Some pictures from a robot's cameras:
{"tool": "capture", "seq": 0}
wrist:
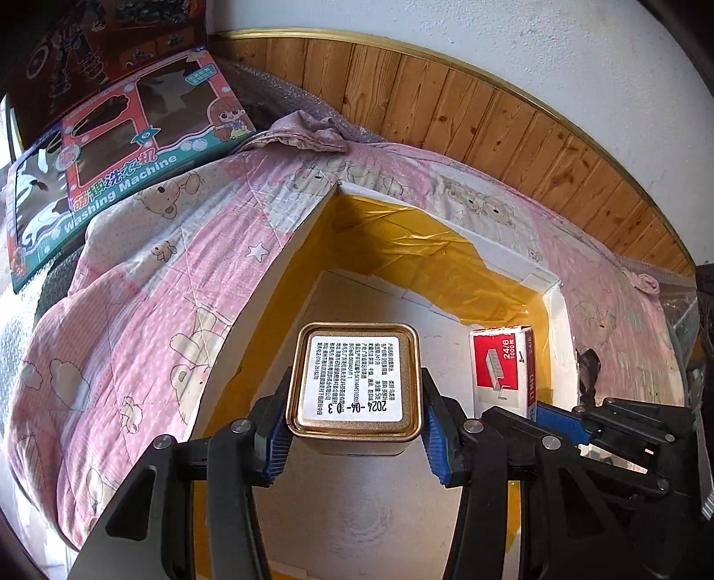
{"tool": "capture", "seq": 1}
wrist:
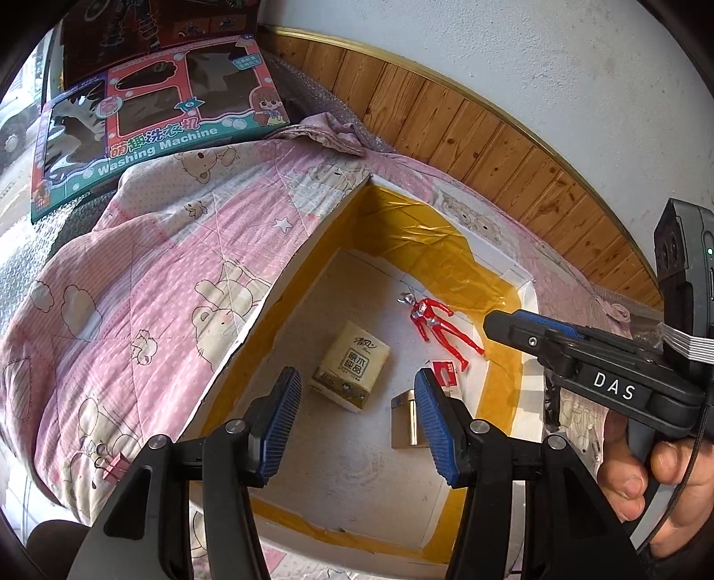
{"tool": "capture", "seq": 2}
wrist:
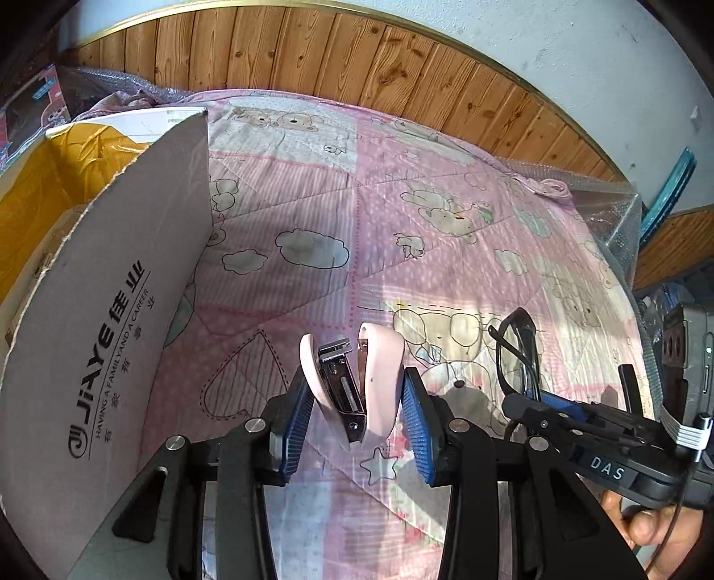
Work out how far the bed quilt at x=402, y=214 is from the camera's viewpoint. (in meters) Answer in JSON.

{"estimate_m": 0.308}

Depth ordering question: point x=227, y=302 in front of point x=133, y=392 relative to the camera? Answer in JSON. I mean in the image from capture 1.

{"estimate": false}

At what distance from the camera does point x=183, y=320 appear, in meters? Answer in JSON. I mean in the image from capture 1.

{"estimate_m": 0.239}

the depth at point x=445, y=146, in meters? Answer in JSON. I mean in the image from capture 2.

{"estimate_m": 0.484}

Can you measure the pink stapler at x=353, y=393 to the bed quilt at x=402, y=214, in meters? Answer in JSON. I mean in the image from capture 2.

{"estimate_m": 0.250}

